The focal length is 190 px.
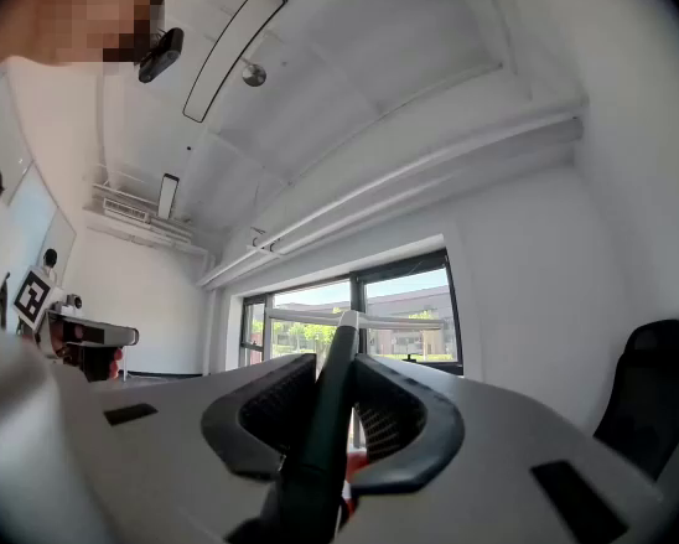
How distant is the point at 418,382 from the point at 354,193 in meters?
1.160

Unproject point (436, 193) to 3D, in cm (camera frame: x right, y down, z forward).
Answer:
(66.2, -52.2, 112.6)

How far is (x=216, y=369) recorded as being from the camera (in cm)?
315.8

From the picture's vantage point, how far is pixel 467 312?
3.223 ft

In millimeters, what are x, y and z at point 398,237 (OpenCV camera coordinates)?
(451, -263, 1381)

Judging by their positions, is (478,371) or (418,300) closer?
(478,371)

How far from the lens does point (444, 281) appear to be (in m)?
1.438

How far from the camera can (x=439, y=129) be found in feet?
3.658

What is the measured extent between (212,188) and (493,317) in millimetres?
3672

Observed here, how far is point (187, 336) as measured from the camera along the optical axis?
3134 millimetres

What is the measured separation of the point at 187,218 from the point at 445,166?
4.342 metres

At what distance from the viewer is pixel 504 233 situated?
915 millimetres

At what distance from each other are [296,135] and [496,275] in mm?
2312

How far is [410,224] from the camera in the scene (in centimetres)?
133.6

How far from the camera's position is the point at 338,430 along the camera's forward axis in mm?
71

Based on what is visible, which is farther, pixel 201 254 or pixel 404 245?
pixel 201 254

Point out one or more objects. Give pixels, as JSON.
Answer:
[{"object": "window", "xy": [372, 309]}]

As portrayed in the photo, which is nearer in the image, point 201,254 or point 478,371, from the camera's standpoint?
point 478,371
